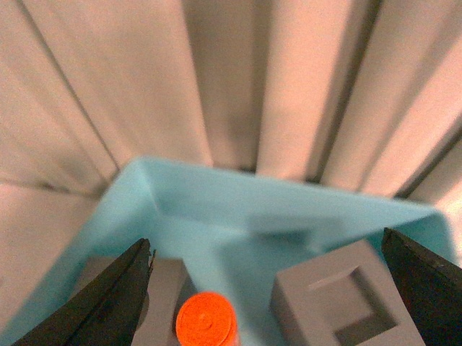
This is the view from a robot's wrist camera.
Measured sideways from the fingers, the position of the orange cylinder at (206,320) is 2.7 cm left.
The distance from the camera to the orange cylinder at (206,320) is 21.3 cm.
Distance from the fingertips to the blue box at (240,227): 25.3 cm.
Seen from the wrist camera, the orange cylinder at (206,320) sits off the gripper axis vertically, at 13.0 cm down.
